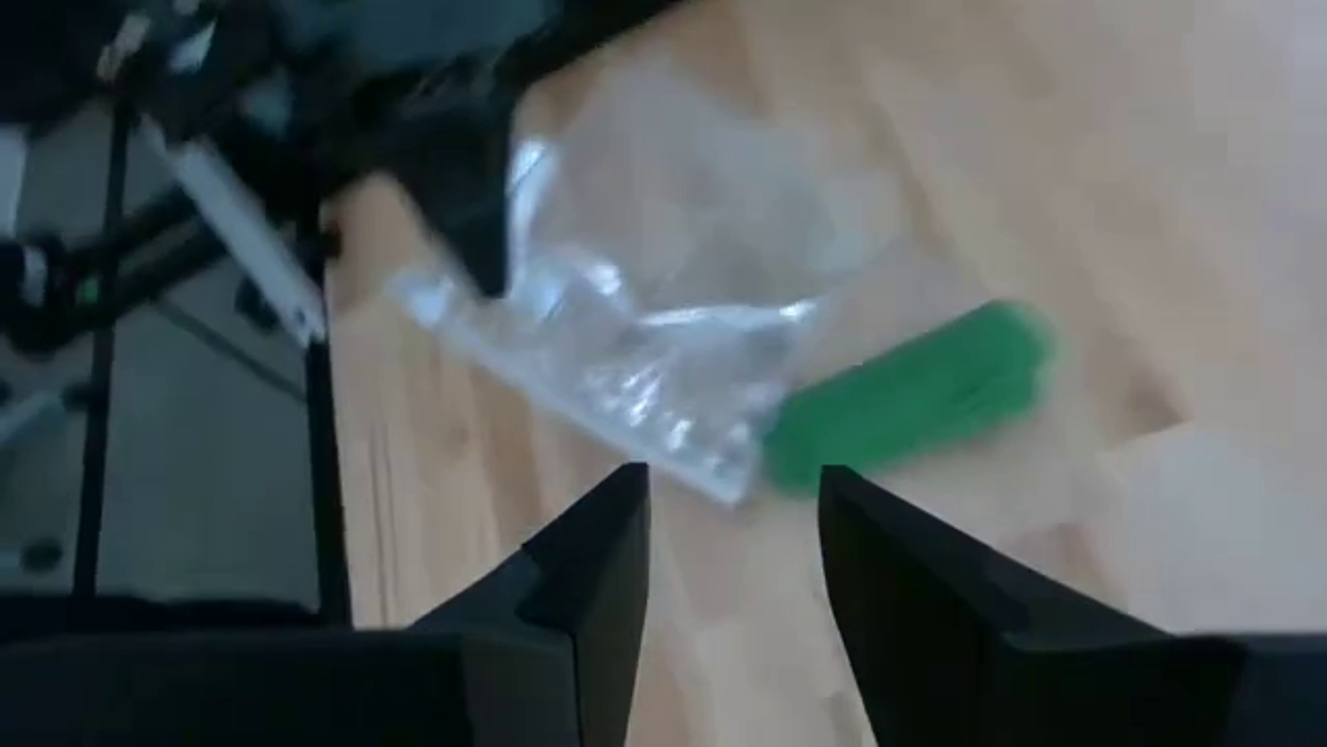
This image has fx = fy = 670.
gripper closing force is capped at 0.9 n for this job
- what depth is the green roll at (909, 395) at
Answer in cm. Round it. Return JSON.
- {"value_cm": 29}
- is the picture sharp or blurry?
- pretty blurry overall
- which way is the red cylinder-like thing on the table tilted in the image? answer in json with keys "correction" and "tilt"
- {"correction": "it's green, not red", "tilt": "its right end is higher in the image than its left end"}
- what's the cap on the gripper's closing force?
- the closing force is capped at 0.9 n.
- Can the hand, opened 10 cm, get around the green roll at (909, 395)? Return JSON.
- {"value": true}
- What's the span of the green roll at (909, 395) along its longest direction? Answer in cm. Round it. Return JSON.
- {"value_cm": 13}
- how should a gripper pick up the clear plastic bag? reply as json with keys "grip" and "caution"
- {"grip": "pinch a raised fold or an edge of the bag", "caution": "close gently and lift slowly, since thin plastic can slip or tear"}
